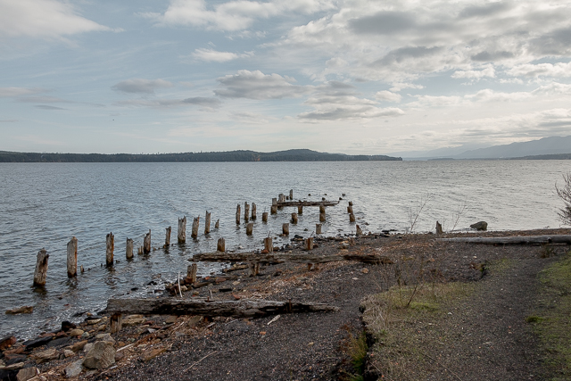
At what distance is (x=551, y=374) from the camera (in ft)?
15.1

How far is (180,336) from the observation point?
27.0 ft

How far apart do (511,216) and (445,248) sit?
20015mm

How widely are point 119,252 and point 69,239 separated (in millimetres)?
5417

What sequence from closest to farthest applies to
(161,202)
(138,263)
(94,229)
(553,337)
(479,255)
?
1. (553,337)
2. (479,255)
3. (138,263)
4. (94,229)
5. (161,202)

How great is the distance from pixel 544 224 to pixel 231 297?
26550mm

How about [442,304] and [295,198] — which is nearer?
[442,304]

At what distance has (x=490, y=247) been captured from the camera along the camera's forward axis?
587 inches

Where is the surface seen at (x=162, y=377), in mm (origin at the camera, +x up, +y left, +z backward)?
(-3394, 2223, -6555)

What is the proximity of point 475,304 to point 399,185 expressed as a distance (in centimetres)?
6082

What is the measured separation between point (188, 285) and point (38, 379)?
23.0 ft

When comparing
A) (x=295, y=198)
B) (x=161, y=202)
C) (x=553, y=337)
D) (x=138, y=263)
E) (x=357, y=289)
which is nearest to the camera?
(x=553, y=337)

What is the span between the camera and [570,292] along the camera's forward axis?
7504 millimetres

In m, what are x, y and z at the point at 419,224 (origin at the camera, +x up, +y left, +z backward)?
(-2.60, -10.29, -27.72)

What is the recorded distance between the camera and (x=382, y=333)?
5.90m

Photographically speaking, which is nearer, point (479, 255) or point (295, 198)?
point (479, 255)

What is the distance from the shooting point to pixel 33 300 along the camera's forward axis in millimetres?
13383

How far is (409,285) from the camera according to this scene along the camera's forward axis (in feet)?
29.8

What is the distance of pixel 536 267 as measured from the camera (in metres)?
10.4

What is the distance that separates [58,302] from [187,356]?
8.74m

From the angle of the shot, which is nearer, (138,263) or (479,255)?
(479,255)

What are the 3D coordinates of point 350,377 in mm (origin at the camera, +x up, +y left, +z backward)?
(-2699, -932, -5211)

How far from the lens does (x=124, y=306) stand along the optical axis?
8.73 metres
